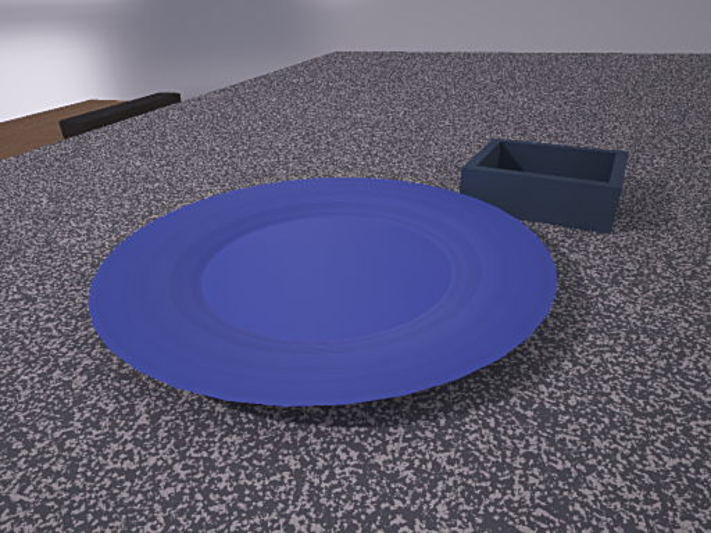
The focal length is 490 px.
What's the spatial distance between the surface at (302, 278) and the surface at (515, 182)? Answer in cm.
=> 17.1 cm
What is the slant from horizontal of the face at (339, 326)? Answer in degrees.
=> 0 deg
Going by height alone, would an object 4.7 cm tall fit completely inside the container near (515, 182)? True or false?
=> false
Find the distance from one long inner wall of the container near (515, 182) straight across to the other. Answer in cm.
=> 7.6 cm
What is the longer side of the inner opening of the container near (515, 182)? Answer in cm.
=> 9.0 cm
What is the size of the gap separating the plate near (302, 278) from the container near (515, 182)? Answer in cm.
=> 0.6 cm
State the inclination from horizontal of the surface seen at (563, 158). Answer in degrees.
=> 90 deg
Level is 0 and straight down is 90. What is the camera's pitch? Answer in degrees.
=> 29 deg
